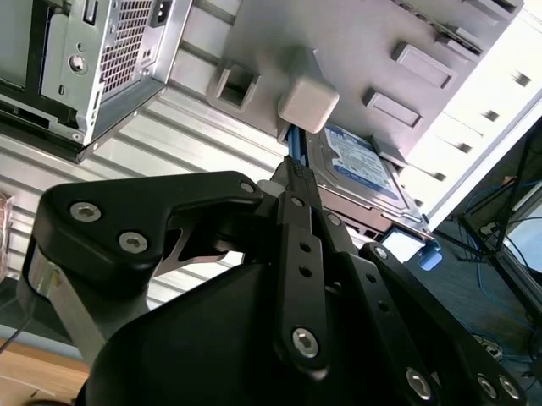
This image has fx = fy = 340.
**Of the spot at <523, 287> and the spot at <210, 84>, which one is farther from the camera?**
spot at <523, 287>

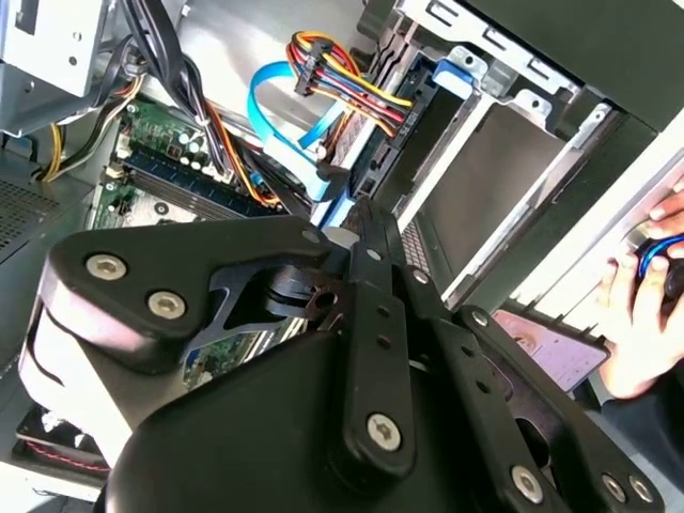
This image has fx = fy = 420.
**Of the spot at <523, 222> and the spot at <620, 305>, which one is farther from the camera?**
spot at <620, 305>

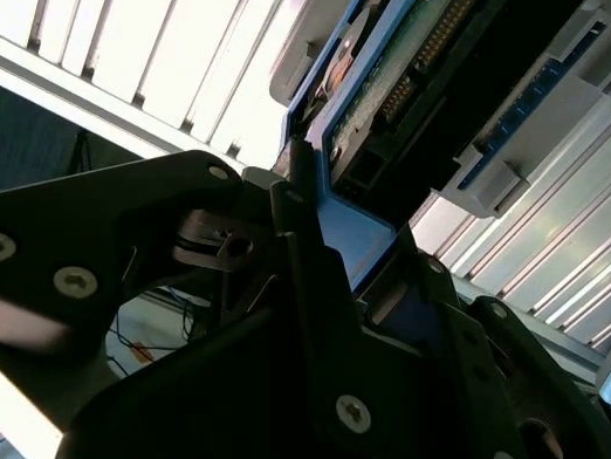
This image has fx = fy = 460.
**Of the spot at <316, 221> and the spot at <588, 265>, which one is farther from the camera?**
spot at <588, 265>

